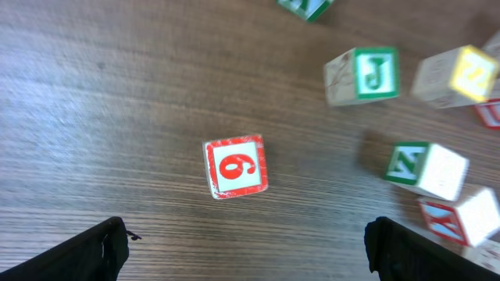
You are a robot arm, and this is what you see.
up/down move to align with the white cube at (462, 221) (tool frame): down 5 centimetres
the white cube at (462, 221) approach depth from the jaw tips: 6 centimetres
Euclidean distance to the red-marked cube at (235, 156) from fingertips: 5 centimetres
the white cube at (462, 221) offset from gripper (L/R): right 14 centimetres
